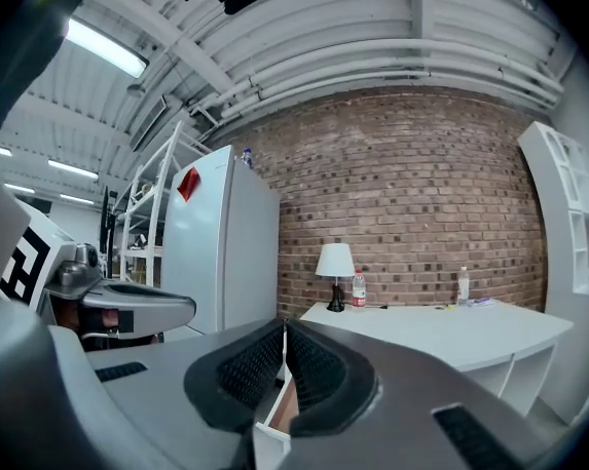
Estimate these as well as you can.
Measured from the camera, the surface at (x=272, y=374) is 76 millimeters away.
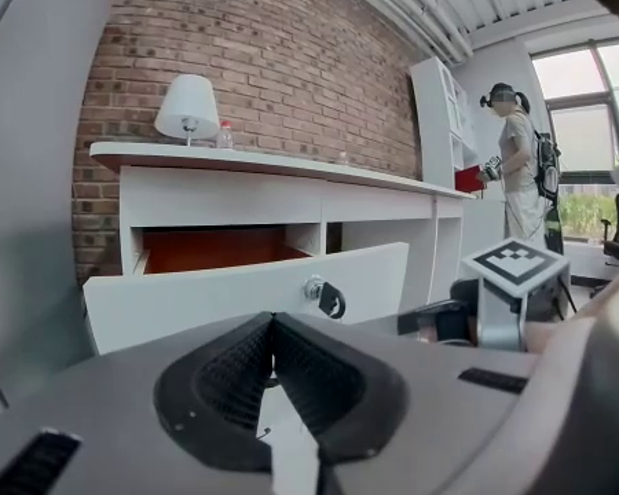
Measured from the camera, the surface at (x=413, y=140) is 1529 millimeters away.
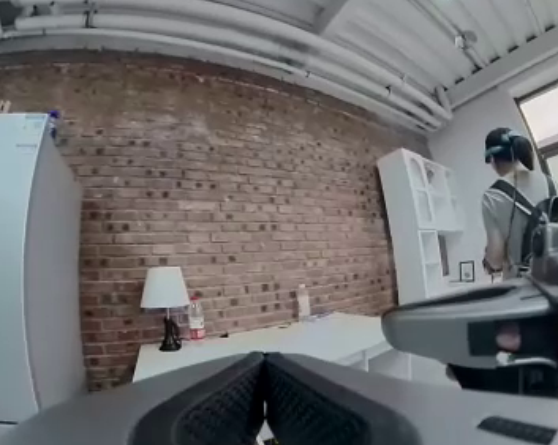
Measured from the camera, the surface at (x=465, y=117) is 2315 millimeters away.
